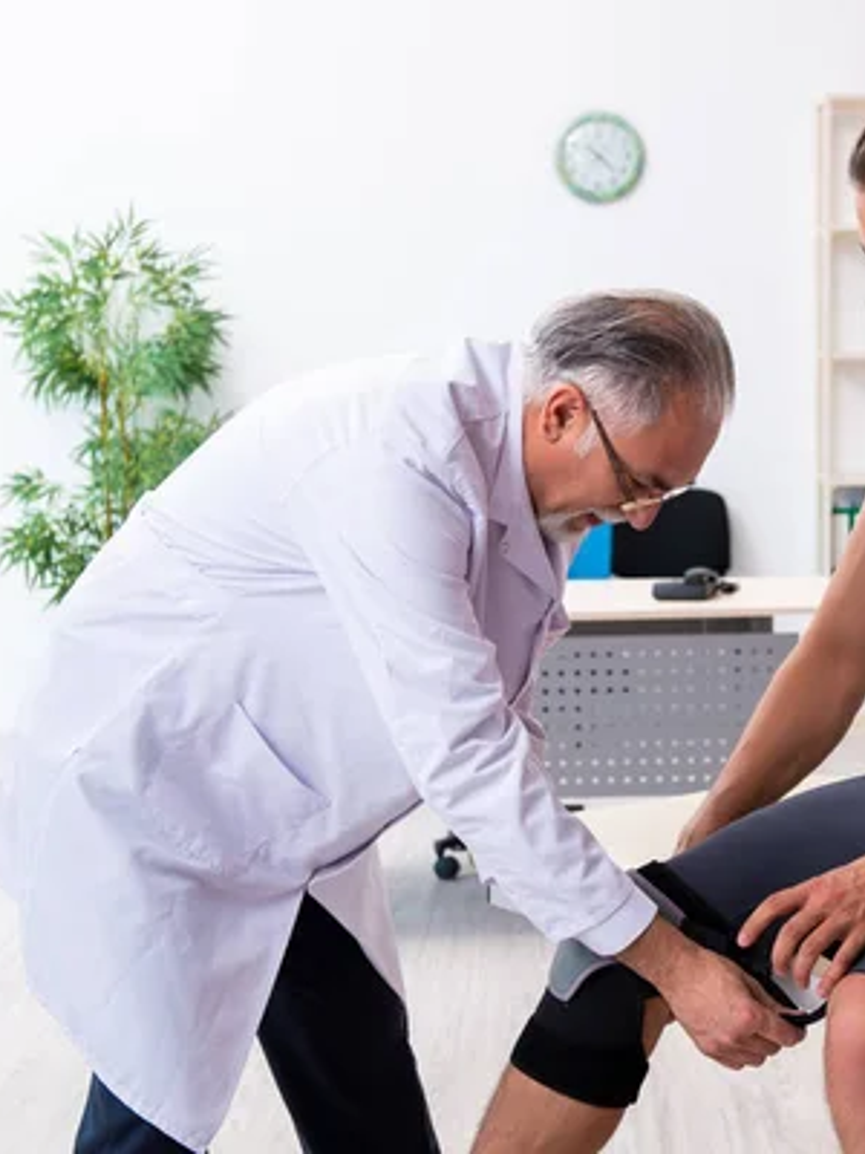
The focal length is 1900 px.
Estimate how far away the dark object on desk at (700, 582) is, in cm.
378.2
